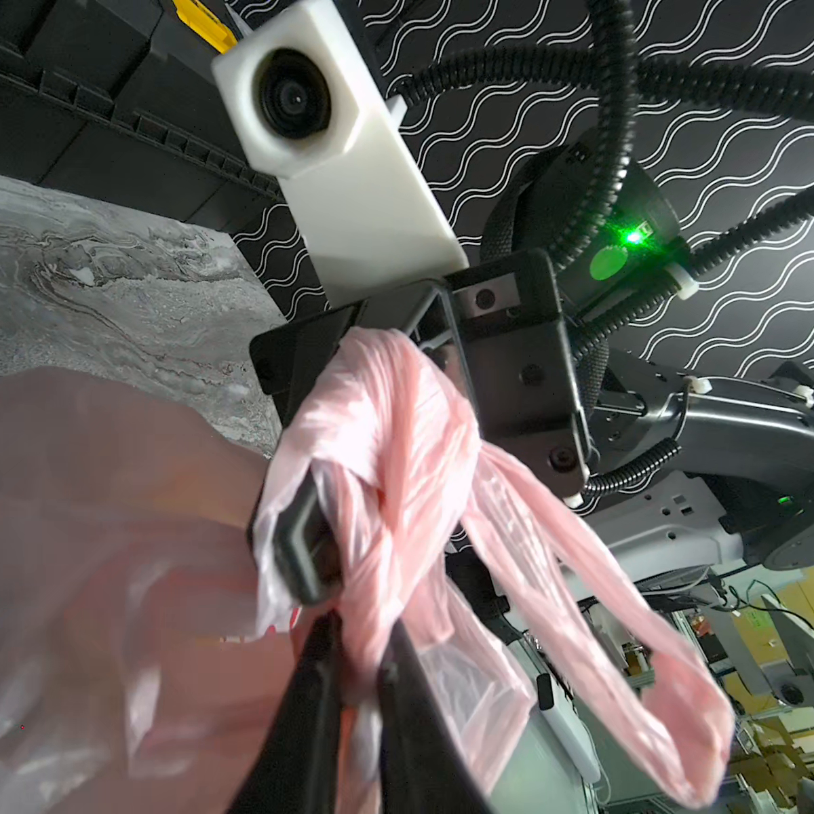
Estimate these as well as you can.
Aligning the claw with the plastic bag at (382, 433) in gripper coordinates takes 0.004 meters right and 0.037 meters up.
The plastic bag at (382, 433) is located 0.041 meters from the end effector's fingertips.
